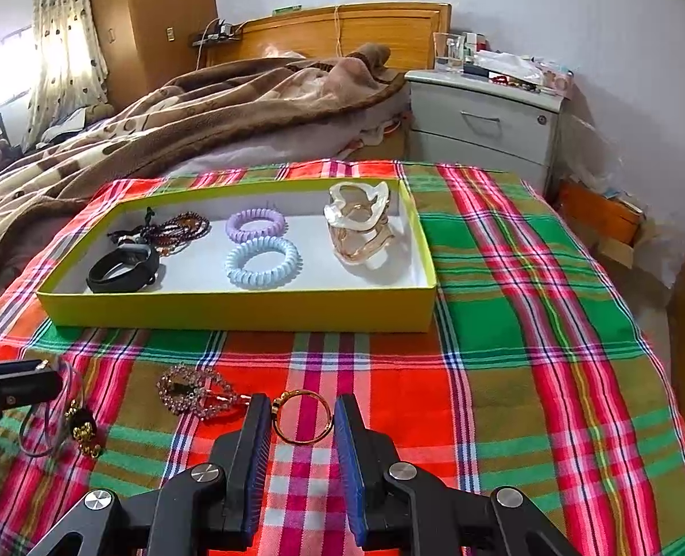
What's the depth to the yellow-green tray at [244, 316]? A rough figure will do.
0.19 metres
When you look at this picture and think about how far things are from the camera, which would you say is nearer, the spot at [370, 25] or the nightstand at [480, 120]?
the nightstand at [480, 120]
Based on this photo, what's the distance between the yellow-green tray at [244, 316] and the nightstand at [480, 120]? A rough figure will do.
0.81 metres
